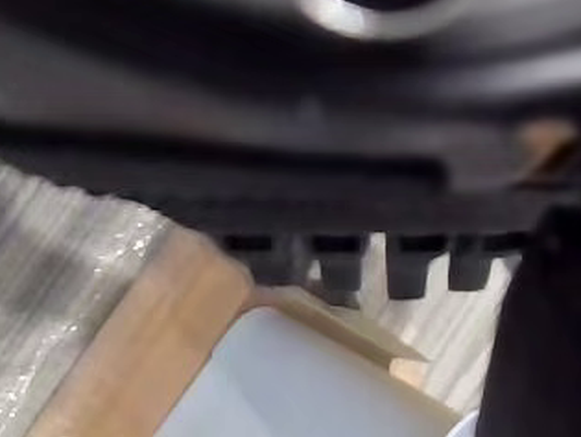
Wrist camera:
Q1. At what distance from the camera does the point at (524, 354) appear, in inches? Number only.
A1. 2.2

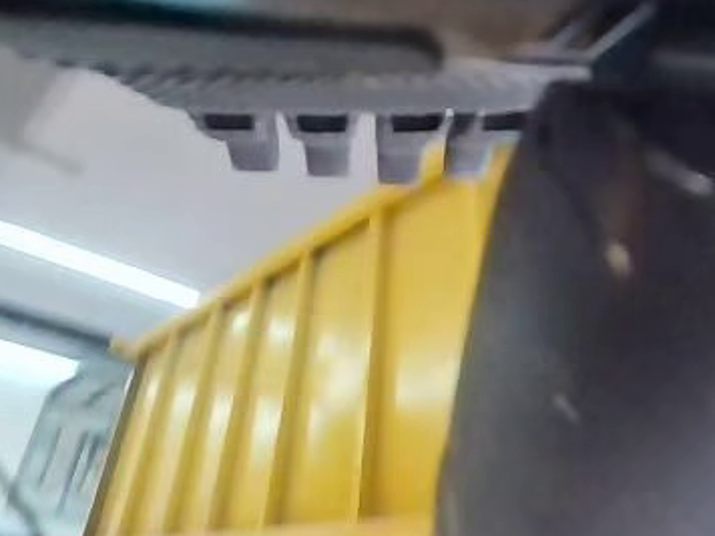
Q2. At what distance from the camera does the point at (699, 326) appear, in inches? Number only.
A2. 1.8

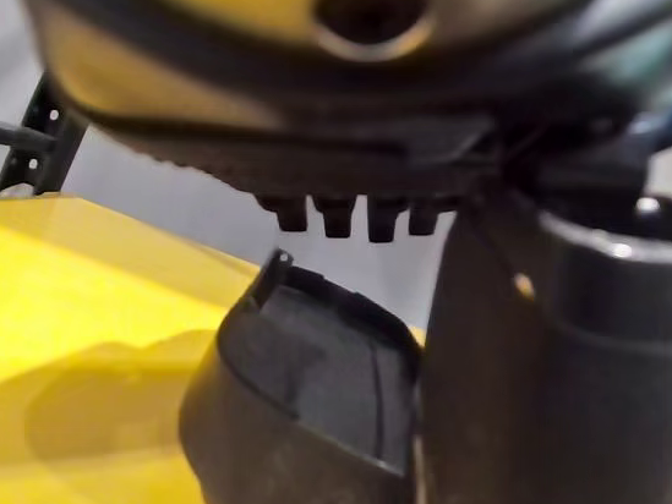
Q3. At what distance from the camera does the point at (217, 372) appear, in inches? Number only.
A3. 4.9

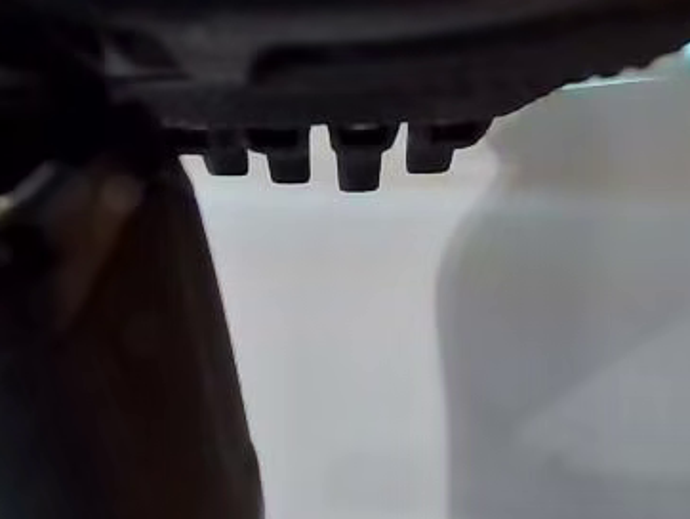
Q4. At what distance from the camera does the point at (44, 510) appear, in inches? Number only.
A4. 2.0

